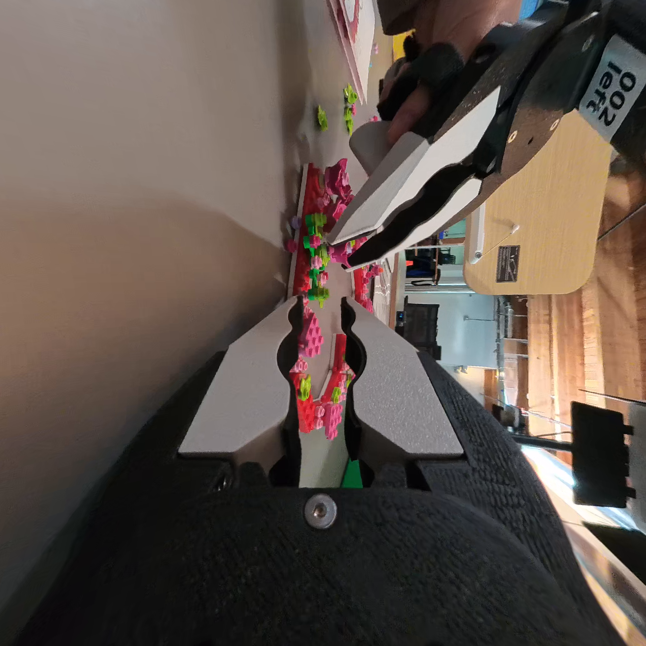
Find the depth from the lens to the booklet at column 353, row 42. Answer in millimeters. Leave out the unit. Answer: 247
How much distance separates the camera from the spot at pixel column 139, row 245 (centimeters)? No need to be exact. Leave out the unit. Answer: 8
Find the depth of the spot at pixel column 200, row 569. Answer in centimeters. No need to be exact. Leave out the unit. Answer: 4
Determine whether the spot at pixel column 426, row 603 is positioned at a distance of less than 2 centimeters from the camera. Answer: no
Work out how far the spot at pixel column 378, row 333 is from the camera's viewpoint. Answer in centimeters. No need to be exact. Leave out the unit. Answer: 10
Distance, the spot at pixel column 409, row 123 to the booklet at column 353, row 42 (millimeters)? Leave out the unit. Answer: 192
